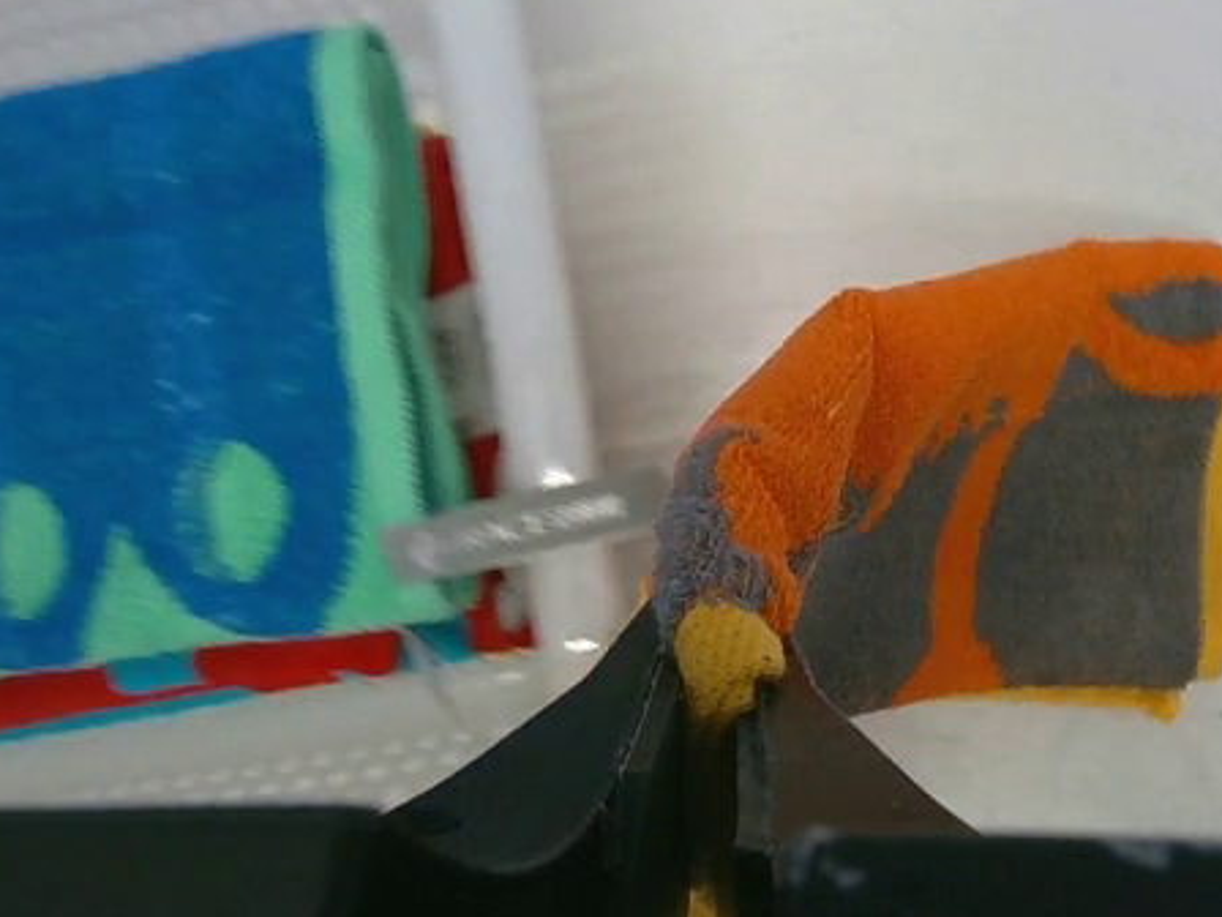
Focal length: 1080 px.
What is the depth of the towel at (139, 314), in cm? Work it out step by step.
Physical size ≈ 12.8 cm
Endpoints: (108, 81), (185, 649)
Size in the image = √((185 - 108)² + (649 - 81)²) = 573 px
Depth = focal length · physical size / size in the image = 1080 · 12.8 / 573 = 24.1 cm
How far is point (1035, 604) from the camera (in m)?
0.294
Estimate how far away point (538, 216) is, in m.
0.220
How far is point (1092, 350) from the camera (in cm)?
28.6
